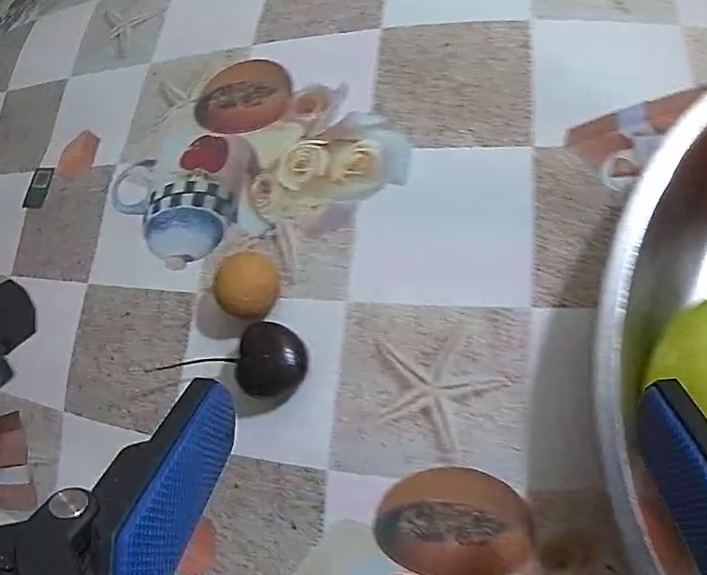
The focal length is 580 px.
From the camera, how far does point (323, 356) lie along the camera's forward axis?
20.4 cm

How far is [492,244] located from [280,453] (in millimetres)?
106

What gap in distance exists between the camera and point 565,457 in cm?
16.9

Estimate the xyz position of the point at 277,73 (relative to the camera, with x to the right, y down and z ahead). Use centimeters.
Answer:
(-3.6, -9.6, 24.7)

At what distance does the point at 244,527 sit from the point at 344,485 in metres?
0.043

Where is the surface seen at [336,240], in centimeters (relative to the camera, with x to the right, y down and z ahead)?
(-0.7, -1.7, 21.5)

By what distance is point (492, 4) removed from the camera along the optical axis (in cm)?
21.9

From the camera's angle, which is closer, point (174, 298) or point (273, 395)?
point (273, 395)

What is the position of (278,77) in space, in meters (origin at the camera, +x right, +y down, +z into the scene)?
(-0.036, -0.094, 0.246)

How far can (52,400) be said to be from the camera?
24.0cm

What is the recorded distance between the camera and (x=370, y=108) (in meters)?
0.226

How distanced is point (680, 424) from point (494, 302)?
10.3 centimetres

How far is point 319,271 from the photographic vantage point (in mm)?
214

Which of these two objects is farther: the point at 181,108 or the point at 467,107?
the point at 181,108

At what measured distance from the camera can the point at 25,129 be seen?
0.993 feet

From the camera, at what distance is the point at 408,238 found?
206mm

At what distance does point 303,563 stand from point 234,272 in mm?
106

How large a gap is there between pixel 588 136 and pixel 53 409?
25.8cm

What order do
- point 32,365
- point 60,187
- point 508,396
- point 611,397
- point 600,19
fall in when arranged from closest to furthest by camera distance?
point 611,397, point 508,396, point 600,19, point 32,365, point 60,187

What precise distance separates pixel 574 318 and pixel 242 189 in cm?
14.1

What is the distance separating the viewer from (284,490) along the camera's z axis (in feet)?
0.641

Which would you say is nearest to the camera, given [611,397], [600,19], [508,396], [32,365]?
[611,397]

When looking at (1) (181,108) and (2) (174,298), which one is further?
(1) (181,108)
